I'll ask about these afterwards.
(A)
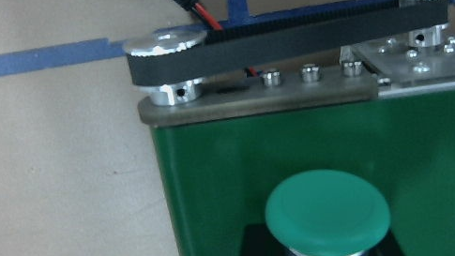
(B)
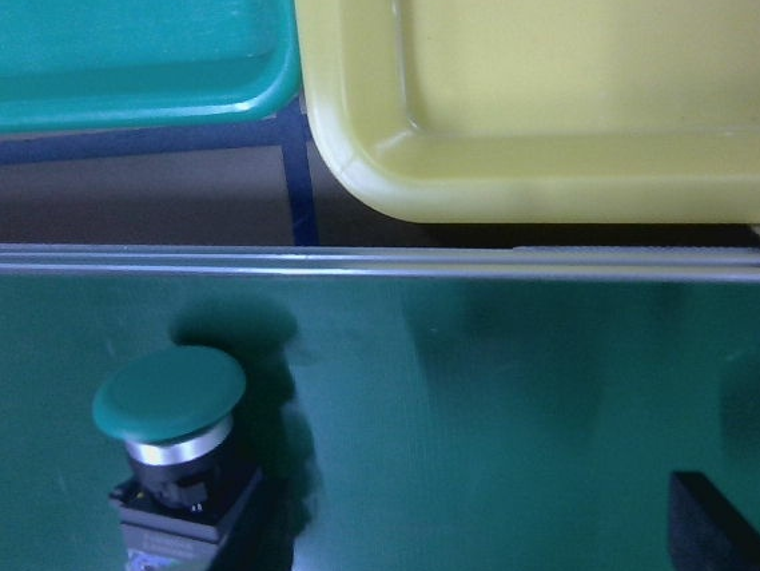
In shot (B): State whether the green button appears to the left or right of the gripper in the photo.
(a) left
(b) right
a
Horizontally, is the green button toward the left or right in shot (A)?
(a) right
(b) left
a
